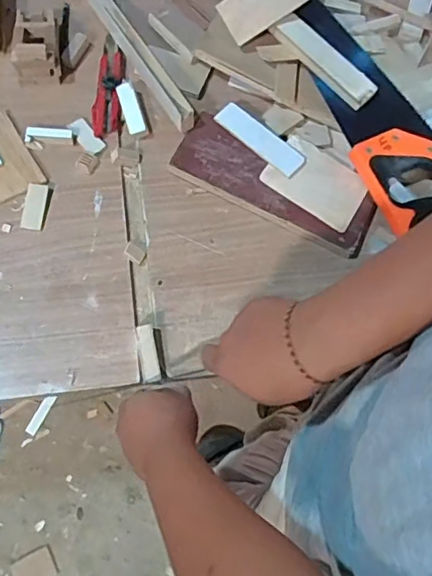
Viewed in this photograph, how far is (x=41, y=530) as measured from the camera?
119.7 cm

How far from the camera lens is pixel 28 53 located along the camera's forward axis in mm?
618

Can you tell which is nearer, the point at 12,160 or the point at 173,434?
the point at 173,434

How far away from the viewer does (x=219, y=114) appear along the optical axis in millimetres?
659

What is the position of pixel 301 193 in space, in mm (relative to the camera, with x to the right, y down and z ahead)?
(101, -113, 636)

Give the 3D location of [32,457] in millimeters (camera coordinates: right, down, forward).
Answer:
(-412, 373, 1231)

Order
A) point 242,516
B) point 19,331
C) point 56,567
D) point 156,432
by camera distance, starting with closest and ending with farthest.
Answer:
1. point 242,516
2. point 156,432
3. point 19,331
4. point 56,567

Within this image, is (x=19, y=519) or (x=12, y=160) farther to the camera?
(x=19, y=519)

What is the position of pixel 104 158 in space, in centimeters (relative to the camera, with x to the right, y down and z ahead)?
(-13.9, -16.2, 64.7)

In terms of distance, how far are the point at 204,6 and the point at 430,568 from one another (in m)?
0.703

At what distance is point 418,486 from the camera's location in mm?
311

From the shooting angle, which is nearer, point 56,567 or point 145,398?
point 145,398

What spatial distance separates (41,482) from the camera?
1222 millimetres

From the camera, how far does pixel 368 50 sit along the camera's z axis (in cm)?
67.8

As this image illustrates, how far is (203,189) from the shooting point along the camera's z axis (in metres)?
0.644

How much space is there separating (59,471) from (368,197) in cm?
94.1

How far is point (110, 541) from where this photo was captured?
3.935 feet

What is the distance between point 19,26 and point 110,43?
0.121 meters

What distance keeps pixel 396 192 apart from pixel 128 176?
0.324m

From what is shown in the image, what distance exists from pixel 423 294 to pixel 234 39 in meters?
0.438

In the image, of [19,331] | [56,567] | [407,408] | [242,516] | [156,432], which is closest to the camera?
[407,408]

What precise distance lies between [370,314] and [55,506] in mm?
1035

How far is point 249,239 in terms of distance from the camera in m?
0.637
